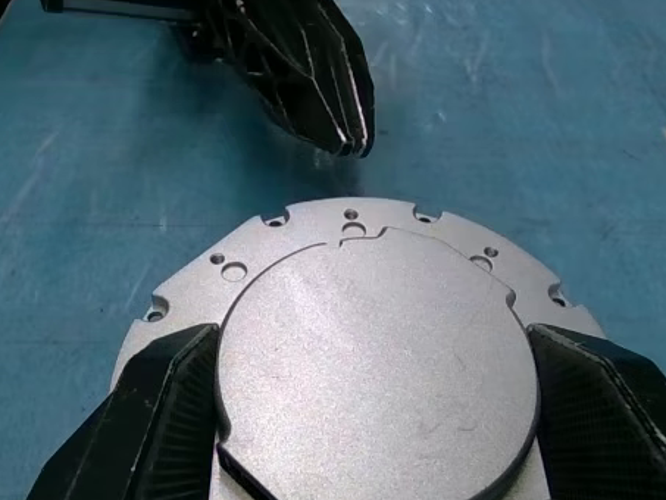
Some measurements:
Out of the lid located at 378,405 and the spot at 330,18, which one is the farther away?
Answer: the spot at 330,18
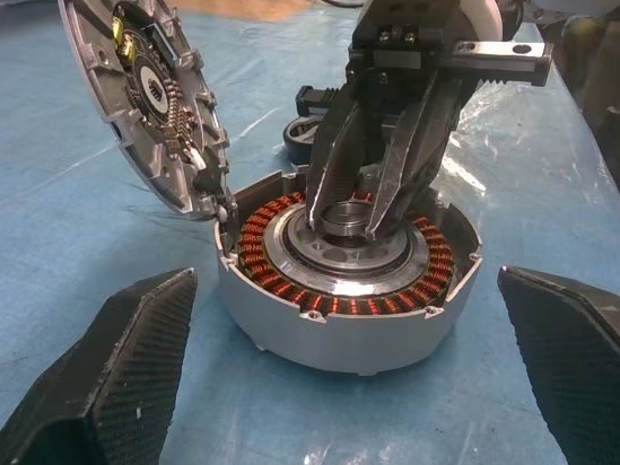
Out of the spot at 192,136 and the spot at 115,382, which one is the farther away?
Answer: the spot at 192,136
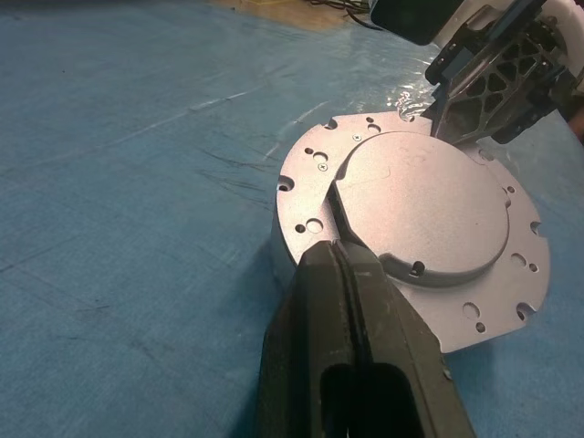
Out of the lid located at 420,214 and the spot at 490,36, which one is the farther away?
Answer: the spot at 490,36
